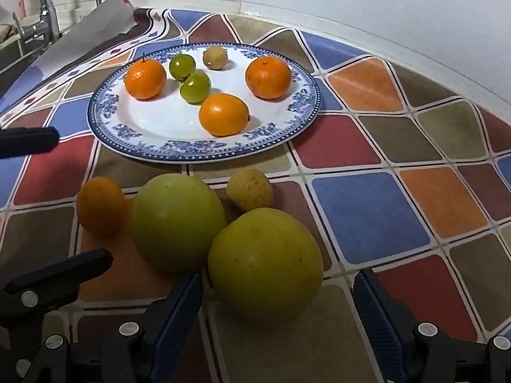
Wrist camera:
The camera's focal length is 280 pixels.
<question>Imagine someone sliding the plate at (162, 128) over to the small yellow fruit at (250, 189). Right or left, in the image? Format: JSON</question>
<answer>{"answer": "right"}</answer>
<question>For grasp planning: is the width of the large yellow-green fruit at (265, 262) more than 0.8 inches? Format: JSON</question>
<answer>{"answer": true}</answer>
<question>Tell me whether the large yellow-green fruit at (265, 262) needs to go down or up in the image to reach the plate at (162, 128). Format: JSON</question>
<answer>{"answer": "up"}</answer>
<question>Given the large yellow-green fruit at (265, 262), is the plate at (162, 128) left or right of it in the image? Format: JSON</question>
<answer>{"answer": "left"}</answer>
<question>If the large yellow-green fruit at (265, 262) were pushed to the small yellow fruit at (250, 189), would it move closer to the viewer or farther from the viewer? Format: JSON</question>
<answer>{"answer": "farther"}</answer>
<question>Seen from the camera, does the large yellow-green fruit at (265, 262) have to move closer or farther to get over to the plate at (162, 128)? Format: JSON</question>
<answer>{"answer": "farther"}</answer>
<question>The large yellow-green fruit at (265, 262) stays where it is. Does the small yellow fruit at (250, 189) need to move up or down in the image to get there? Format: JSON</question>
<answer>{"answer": "down"}</answer>
